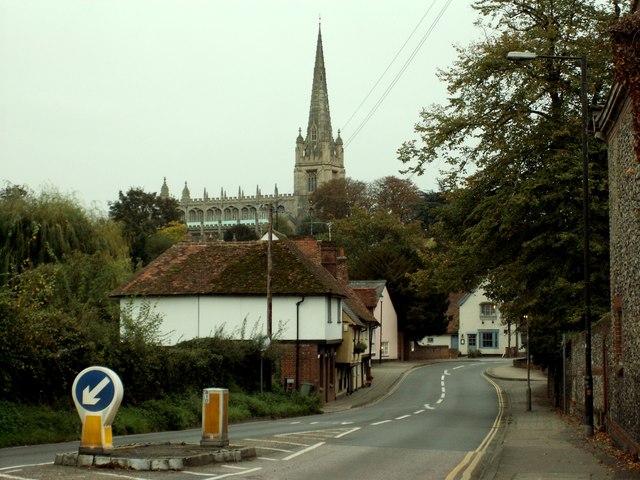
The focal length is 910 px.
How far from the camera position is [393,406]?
44062 millimetres

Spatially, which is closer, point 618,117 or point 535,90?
point 618,117

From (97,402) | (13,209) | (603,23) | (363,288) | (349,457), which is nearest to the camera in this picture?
(97,402)

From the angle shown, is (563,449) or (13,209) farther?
(13,209)

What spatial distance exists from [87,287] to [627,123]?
29.2m

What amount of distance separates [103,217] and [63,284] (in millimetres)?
11149

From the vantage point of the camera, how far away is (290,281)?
148ft

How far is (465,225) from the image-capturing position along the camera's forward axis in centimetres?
3494

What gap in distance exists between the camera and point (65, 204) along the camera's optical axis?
1752 inches

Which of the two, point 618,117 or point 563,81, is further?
point 563,81

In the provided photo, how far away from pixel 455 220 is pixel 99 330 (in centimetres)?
1543

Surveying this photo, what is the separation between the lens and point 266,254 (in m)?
47.1

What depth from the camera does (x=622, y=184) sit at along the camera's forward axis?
18250mm

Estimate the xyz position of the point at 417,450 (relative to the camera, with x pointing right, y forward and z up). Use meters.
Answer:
(2.09, 19.48, -4.51)

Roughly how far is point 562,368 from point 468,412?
437 cm

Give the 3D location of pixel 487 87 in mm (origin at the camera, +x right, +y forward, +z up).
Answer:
(6193, 33625, 5639)

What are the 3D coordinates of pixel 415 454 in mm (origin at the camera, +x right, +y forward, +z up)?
(1944, 18516, -4367)

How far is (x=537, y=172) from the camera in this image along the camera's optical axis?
105 feet

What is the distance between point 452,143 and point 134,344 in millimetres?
14742

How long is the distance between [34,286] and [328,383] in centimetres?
2865

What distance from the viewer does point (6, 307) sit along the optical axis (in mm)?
20422

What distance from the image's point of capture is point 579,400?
29172mm

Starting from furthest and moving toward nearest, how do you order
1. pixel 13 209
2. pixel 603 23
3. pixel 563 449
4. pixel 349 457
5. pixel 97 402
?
pixel 13 209 > pixel 603 23 > pixel 563 449 > pixel 349 457 > pixel 97 402
